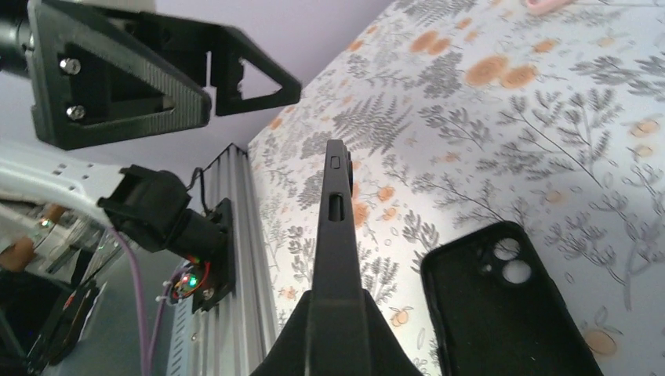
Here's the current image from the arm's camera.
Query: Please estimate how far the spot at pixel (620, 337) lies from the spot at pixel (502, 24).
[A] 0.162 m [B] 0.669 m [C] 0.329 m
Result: C
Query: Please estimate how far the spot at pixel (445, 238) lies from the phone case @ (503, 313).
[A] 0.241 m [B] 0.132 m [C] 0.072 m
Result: C
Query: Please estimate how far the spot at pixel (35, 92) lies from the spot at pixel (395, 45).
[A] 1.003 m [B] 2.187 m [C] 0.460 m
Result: C
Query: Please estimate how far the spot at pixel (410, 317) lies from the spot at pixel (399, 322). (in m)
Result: 0.009 m
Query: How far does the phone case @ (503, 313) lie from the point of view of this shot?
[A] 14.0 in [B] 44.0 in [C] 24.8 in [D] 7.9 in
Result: D
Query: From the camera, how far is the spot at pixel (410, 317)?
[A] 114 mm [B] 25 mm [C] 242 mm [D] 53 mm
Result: C
